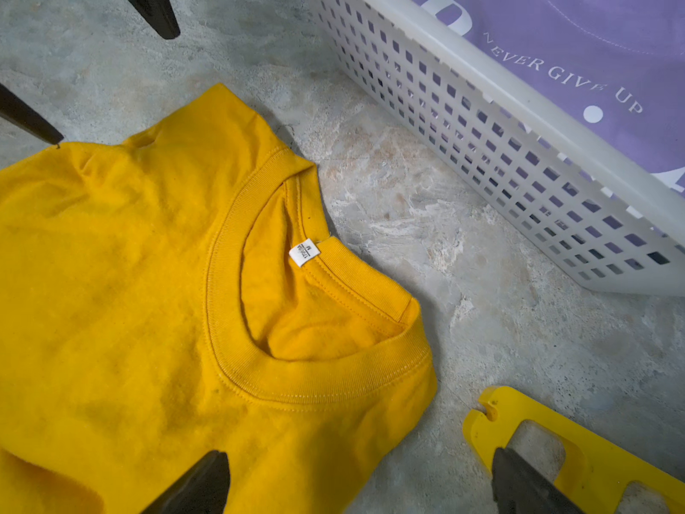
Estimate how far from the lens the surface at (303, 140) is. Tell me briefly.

Close to 21.3 centimetres.

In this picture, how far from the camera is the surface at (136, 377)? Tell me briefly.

The surface at (136, 377) sits about 16.2 centimetres away.

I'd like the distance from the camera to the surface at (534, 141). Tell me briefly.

Close to 12.4 centimetres.

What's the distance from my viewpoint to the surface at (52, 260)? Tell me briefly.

About 18.3 centimetres.

